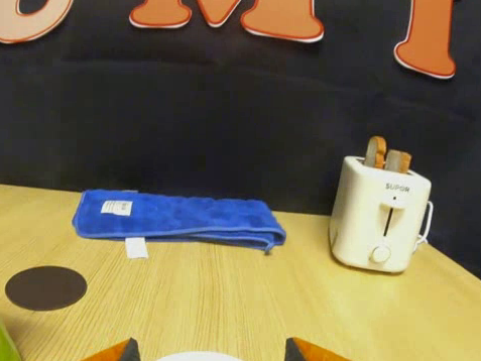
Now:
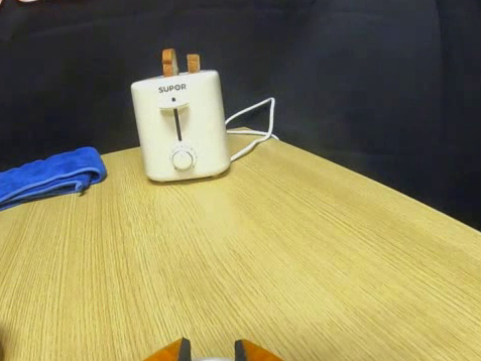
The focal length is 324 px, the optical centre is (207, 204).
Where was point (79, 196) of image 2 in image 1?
[264, 255]
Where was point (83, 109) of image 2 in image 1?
[265, 160]
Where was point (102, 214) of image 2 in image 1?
[302, 287]
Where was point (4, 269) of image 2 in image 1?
[210, 326]
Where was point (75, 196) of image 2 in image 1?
[260, 253]
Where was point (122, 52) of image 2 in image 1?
[323, 119]
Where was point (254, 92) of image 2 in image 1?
hidden
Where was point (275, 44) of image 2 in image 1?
[451, 150]
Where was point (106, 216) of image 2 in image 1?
[306, 290]
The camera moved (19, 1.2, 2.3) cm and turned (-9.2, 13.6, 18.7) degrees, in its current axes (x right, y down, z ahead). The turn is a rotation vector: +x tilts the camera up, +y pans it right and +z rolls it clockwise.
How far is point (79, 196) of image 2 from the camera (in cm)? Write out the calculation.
Same point in image 1: (264, 255)
Lens distortion: too large to triangulate
Estimated depth ≈ 50.0 cm
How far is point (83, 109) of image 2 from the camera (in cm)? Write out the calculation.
Same point in image 1: (265, 160)
Lens distortion: too large to triangulate
Estimated depth ≈ 62.5 cm
